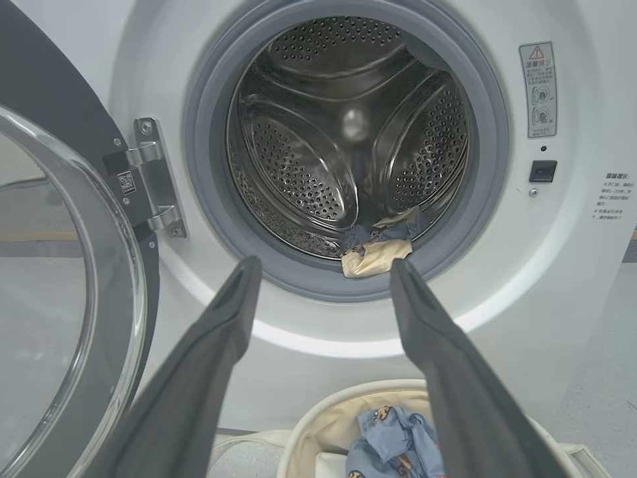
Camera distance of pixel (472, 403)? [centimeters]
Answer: 6.1 cm
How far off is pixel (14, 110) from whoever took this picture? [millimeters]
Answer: 235 mm
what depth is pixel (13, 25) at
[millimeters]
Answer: 238 mm
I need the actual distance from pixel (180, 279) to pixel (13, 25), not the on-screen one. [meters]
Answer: 0.297 m
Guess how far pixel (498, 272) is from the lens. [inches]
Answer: 14.8 in
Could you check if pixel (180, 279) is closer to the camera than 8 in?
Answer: no
